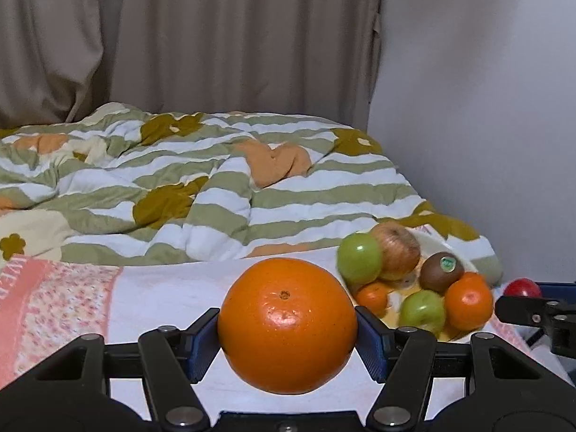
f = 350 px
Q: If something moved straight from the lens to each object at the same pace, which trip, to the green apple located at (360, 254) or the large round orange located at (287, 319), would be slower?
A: the green apple
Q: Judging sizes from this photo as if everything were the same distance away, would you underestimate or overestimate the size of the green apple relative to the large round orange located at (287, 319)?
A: underestimate
